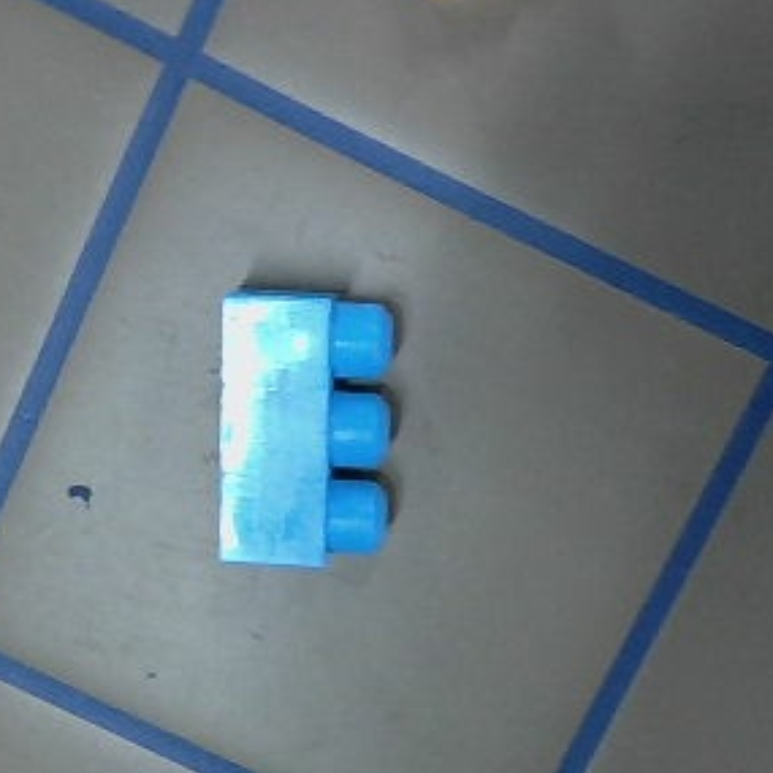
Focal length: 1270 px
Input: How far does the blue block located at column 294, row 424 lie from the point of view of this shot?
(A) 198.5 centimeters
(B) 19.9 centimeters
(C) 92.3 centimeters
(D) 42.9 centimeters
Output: (D) 42.9 centimeters
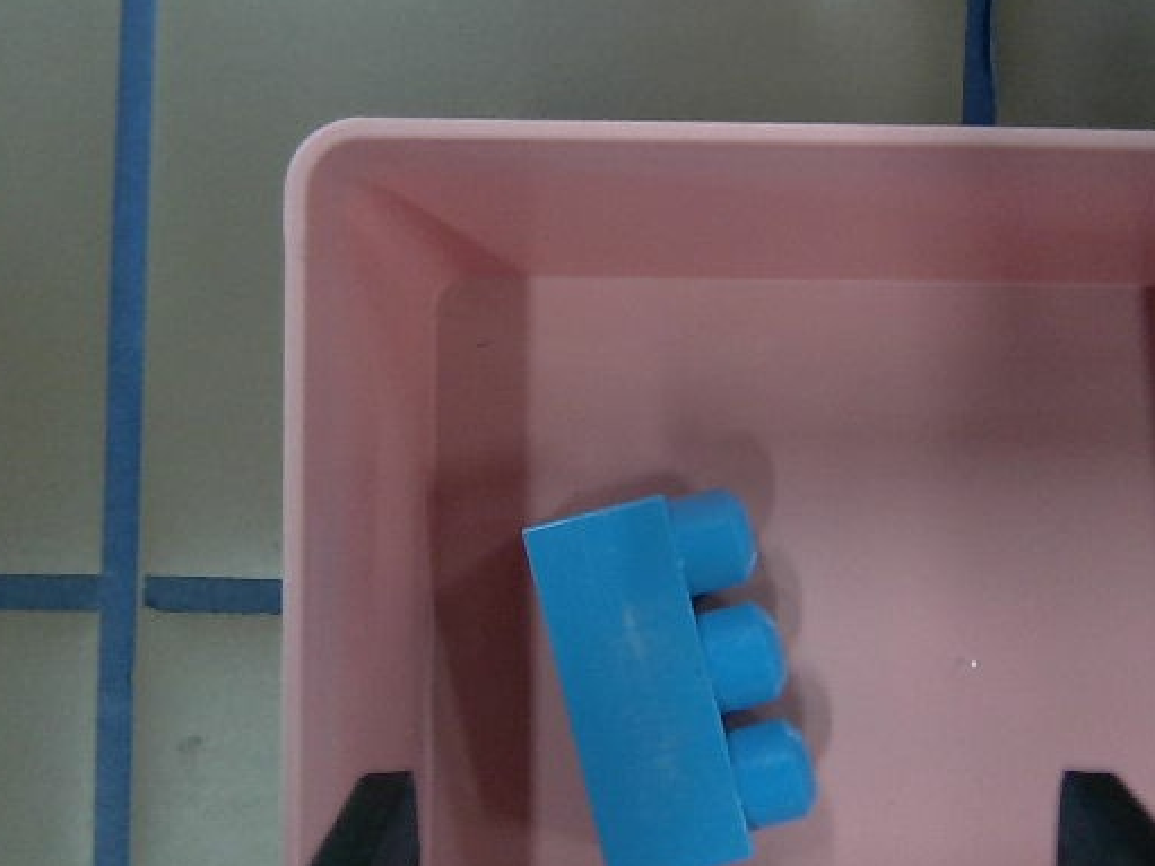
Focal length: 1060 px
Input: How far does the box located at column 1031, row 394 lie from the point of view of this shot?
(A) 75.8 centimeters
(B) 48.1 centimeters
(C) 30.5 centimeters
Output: (C) 30.5 centimeters
